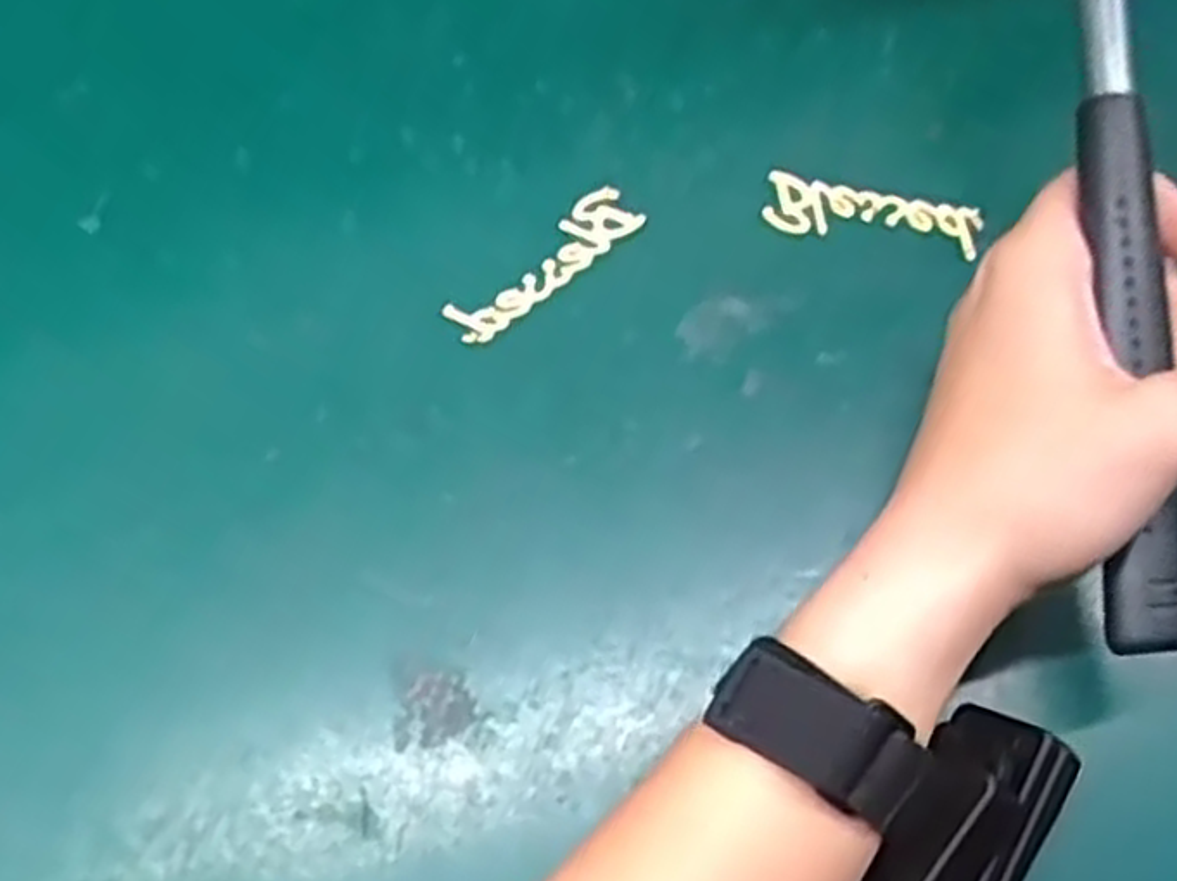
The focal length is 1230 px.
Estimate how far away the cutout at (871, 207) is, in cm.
37.7
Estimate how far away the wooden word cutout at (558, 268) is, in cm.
37.7
